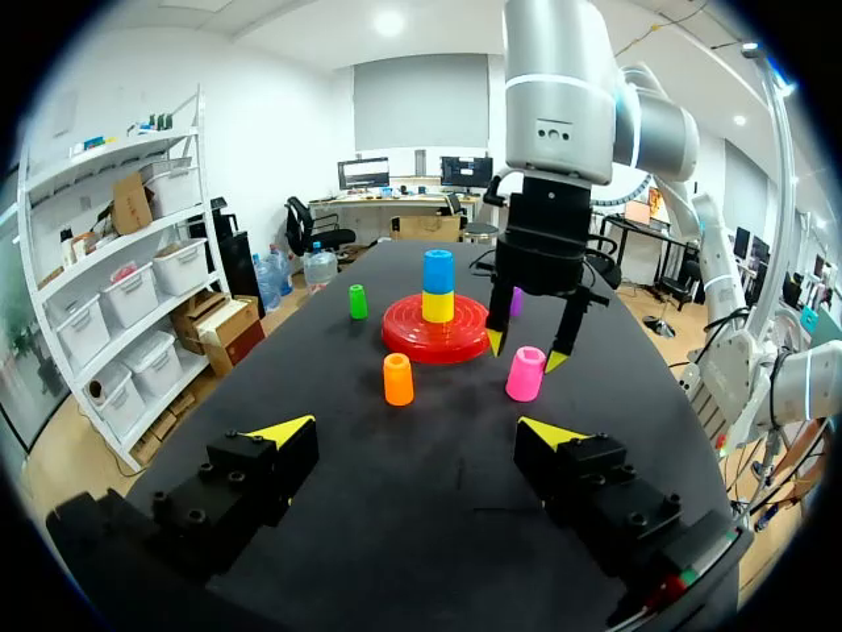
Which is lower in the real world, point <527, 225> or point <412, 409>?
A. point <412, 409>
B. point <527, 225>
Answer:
A
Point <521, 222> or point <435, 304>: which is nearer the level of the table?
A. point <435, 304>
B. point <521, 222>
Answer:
A
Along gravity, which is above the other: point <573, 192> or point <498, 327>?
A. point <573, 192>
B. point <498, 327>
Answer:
A
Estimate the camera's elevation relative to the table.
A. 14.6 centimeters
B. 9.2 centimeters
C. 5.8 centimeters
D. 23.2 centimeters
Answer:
D
